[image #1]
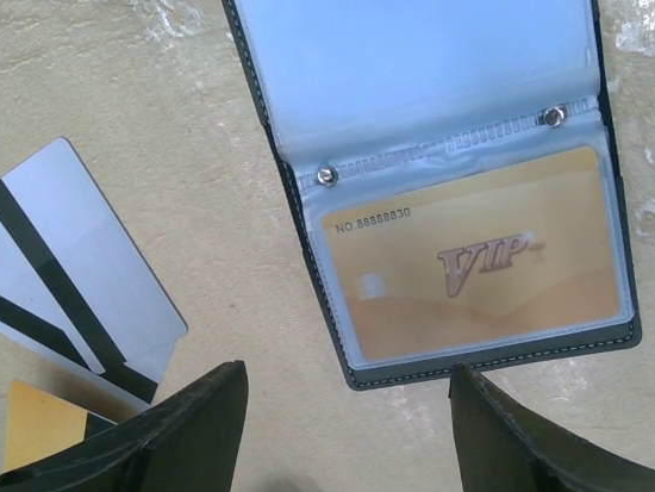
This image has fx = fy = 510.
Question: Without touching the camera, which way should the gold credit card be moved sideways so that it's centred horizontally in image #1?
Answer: left

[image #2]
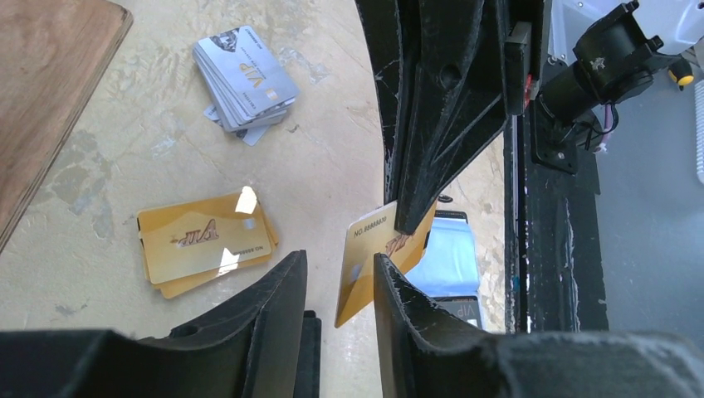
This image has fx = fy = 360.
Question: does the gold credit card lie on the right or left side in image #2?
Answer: left

